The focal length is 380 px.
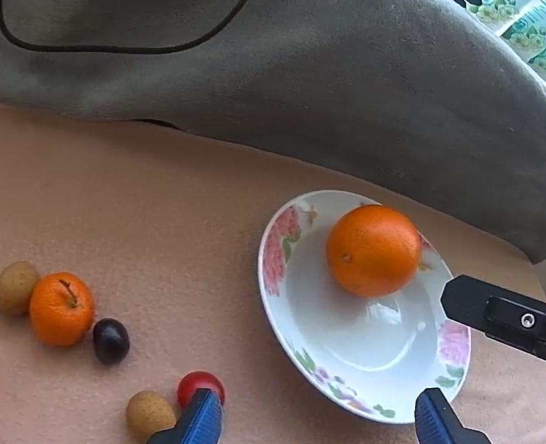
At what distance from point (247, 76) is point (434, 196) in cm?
23.1

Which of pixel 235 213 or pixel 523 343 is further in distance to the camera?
pixel 235 213

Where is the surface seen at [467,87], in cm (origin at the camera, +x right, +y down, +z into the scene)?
(14.2, -11.0, 25.3)

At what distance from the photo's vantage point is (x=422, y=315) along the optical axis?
282 mm

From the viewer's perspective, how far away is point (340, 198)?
298mm

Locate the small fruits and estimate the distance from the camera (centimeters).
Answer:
[59,309], 16.4 centimeters

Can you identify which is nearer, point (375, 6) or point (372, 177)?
point (375, 6)

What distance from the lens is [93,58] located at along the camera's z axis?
0.24 meters

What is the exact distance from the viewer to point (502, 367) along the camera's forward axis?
1.002 feet

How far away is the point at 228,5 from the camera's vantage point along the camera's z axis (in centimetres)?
22.0

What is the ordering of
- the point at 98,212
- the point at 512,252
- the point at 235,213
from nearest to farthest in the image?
the point at 98,212 < the point at 235,213 < the point at 512,252

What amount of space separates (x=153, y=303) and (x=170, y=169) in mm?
108

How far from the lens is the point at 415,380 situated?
0.775ft

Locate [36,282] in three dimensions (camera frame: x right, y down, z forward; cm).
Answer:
(-12.9, 2.6, 17.7)

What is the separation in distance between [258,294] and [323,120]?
135 mm

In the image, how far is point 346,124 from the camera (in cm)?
28.2

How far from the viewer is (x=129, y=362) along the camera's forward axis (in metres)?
0.19

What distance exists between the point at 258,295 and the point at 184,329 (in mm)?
57
